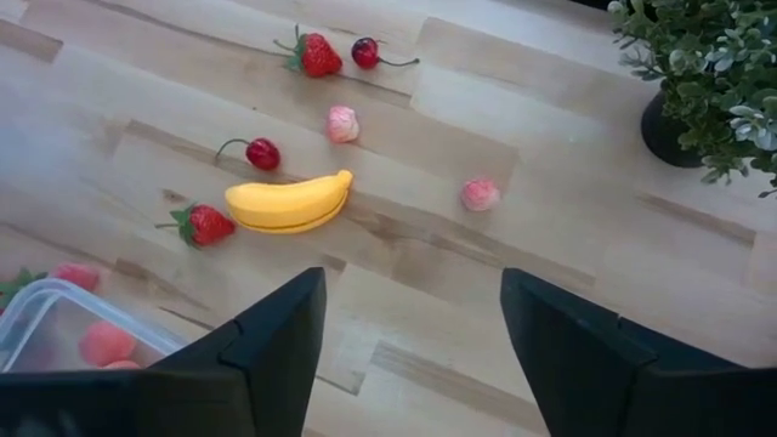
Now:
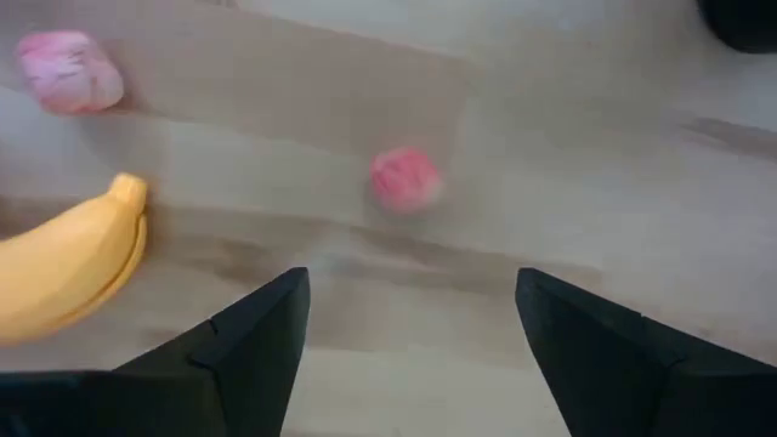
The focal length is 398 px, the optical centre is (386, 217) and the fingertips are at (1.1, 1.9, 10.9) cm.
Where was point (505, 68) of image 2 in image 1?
[537, 155]
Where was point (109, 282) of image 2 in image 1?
[320, 217]
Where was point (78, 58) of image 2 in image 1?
[349, 116]
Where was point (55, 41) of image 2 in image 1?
[344, 109]
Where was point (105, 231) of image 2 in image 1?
[328, 191]
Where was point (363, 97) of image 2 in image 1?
[463, 156]
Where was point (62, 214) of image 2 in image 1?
[312, 179]
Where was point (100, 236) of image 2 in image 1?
[325, 193]
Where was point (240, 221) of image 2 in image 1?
[390, 205]
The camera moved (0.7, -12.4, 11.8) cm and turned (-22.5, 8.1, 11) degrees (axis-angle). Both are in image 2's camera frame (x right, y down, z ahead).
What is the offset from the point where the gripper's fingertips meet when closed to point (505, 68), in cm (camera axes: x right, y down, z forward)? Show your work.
In image 1: (537, 155)
Lens distortion: small
Without the rotation = (537, 155) rotated by (22.5, -8.1, -11) degrees = (462, -45)
Disparity in y = -45 - 68 = -113 px
Pixels from centre = -45 - 217 = -262 px
Depth = (focal length * move down - pixels from centre * move ahead) / disparity = (398 * (-12.4) - (-262) * 11.8) / (-113) = (-4935.2 - (-3091.6)) / (-113) = -1843.6 / (-113) = 16.3 cm
Right of the camera = (x - centre x) * depth / focal length = (505 - 386) * 16.3 / 398 = 4.9 cm
Down from the camera = (y - centre y) * depth / focal length = (68 - 217) * 16.3 / 398 = -6.1 cm
From the fingertips = (right, down, depth) - fingertips = (4.9, -6.1, 16.3) - (1.1, 1.9, 10.9) = (3.8, -8.0, 5.4) cm
Between the fingers? no
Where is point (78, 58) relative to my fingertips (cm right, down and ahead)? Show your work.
In image 1: (349, 116)
Lens distortion: small
Without the rotation = (349, 116) rotated by (22.5, -8.1, -11) degrees = (236, -68)
Disparity in x = 236 - 78 = 158 px
Pixels from centre = 236 - 386 = -150 px
Depth = (focal length * move right - pixels from centre * move ahead) / disparity = (398 * 0.7 - (-150) * 11.8) / 158 = (278.6 - (-1770)) / 158 = 2048.6 / 158 = 13.0 cm
Right of the camera ≈ -10.2 cm
Down from the camera ≈ -5.3 cm
From the fingertips = (right, down, depth) - fingertips = (-10.2, -5.3, 13.0) - (1.1, 1.9, 10.9) = (-11.3, -7.2, 2.1) cm
Between the fingers? no
